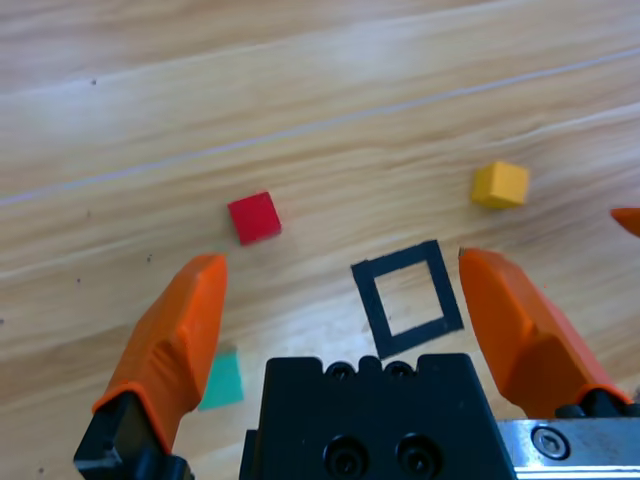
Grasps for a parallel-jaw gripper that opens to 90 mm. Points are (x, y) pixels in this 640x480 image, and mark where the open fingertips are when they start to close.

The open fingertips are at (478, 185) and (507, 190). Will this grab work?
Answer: No

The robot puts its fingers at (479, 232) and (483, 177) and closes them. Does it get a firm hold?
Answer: No

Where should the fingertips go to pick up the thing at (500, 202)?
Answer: [[494, 227], [502, 156]]

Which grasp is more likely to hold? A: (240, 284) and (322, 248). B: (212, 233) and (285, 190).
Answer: B

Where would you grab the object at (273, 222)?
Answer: [[225, 233], [284, 212]]

